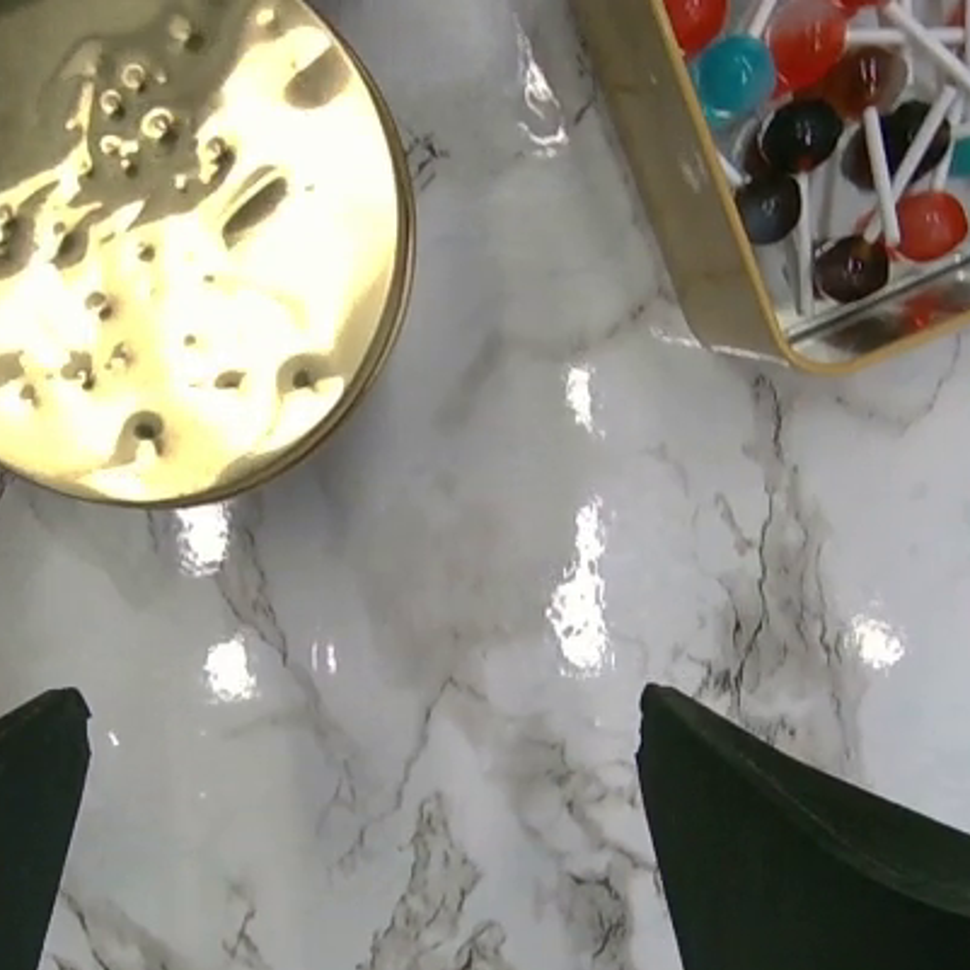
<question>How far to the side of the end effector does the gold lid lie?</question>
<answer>32 mm to the left</answer>
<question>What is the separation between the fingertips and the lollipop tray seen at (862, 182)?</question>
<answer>151 mm</answer>
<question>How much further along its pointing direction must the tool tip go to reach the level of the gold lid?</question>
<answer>50 mm</answer>
